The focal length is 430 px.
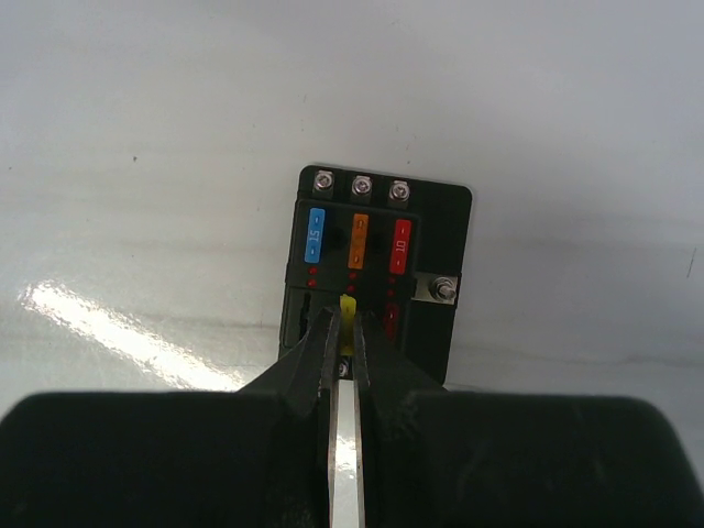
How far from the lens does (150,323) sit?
179 mm

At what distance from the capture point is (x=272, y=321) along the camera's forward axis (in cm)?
18.1

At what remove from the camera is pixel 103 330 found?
0.587 feet

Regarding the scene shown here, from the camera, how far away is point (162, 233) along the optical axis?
0.579 feet

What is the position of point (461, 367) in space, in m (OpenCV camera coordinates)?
(0.046, 0.044, 0.187)

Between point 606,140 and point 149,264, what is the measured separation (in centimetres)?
19.8

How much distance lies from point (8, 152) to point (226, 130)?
0.087 m

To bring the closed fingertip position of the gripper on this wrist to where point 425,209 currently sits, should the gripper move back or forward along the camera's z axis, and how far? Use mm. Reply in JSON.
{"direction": "forward", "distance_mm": 26}

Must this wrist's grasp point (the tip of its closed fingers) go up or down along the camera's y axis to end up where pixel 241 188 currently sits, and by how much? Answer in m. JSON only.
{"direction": "up", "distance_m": 0.050}

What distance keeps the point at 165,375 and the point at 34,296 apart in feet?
0.205

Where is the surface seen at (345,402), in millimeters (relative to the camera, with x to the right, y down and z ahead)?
(-2, 30, 95)

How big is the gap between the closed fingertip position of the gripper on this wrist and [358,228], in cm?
3.7

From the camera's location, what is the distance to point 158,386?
182 millimetres

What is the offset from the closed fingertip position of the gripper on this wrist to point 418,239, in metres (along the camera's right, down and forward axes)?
(0.031, -0.029, 0.022)

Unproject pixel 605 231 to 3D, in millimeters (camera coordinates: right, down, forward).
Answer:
(108, -15, 184)

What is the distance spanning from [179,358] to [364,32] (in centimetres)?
15.4

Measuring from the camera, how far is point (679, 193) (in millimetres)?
184

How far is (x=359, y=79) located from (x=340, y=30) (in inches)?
0.82

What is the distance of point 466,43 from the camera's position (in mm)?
175

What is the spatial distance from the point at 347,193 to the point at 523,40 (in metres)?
0.096

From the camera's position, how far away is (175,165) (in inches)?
6.86

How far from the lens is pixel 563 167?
181 mm
